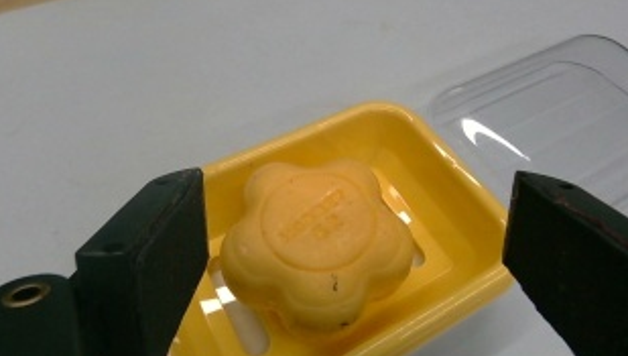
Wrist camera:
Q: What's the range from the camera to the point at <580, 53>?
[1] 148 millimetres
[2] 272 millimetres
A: [2]
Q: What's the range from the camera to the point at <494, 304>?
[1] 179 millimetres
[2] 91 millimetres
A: [1]
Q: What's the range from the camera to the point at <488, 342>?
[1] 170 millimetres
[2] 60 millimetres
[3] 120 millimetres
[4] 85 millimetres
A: [1]
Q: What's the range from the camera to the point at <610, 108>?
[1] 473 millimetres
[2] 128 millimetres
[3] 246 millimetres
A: [3]
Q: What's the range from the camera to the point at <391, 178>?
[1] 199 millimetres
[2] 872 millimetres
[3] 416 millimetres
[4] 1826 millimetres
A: [1]
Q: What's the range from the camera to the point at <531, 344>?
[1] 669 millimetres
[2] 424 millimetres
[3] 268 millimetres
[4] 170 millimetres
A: [4]
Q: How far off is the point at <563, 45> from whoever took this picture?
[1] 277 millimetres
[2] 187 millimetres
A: [1]
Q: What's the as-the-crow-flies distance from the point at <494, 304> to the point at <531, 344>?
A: 19 millimetres
